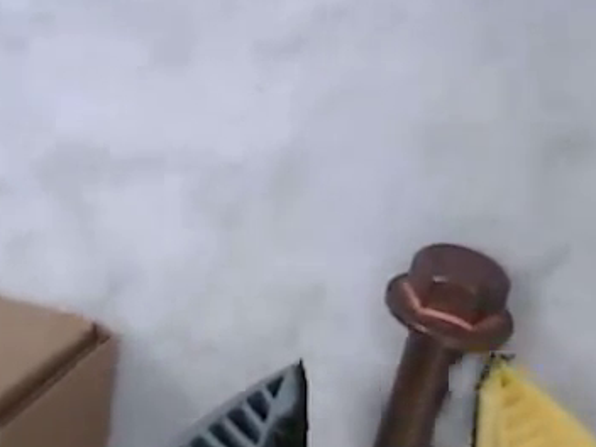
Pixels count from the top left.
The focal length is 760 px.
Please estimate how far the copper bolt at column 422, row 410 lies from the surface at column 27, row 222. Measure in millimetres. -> 82 millimetres
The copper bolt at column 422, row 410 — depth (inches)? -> 5.1 inches
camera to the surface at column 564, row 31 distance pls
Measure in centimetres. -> 11.9 centimetres
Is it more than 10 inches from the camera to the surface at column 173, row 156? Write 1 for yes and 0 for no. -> 0
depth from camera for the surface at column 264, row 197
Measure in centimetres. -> 13.8 centimetres
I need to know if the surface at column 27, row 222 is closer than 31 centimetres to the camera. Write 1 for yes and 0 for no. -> 1
